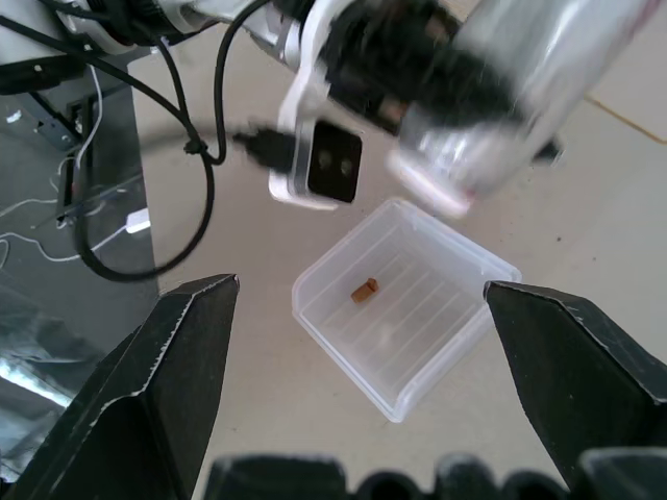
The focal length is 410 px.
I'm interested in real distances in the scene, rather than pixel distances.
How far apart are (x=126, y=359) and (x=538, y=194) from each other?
1.002ft

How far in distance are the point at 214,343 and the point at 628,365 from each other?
0.073m

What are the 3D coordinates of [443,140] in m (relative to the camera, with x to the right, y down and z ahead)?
(0.048, -0.046, 0.169)

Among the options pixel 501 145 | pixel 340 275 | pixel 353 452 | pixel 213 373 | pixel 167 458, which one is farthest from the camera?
pixel 340 275

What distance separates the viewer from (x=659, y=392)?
0.190ft

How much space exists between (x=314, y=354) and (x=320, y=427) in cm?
4.7

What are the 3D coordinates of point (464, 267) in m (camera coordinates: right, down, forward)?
(0.093, 0.011, 0.279)

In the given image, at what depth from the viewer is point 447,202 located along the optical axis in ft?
0.591

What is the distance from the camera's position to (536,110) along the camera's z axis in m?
0.152

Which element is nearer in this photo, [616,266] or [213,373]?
[213,373]

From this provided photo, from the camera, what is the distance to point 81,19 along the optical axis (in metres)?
0.253

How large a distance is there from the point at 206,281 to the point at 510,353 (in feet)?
0.231

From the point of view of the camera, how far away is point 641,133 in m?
0.303

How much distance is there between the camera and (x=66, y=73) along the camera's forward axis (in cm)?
27.3

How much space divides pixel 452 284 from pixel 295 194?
14.0cm

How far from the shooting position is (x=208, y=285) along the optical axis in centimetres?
8.5

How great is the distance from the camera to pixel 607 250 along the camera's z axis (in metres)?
0.261

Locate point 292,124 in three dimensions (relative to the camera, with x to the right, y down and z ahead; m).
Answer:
(-0.017, -0.060, 0.195)

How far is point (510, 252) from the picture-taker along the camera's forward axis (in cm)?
28.1

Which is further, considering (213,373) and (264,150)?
(264,150)

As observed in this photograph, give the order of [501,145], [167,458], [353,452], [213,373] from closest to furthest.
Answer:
[167,458], [213,373], [501,145], [353,452]

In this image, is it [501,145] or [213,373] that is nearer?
[213,373]

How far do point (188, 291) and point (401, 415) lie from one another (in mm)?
193
